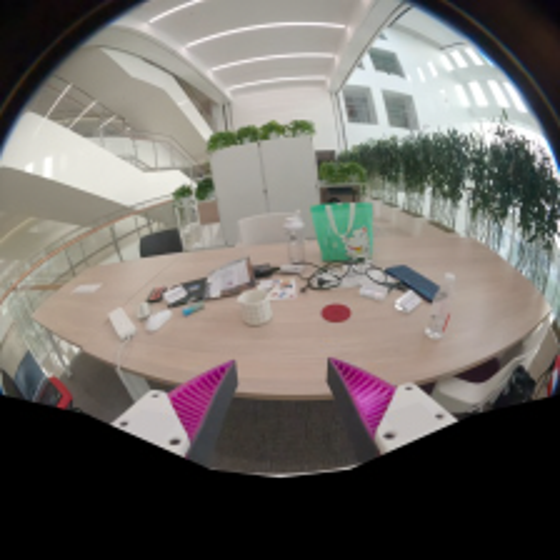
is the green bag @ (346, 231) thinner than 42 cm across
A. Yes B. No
A
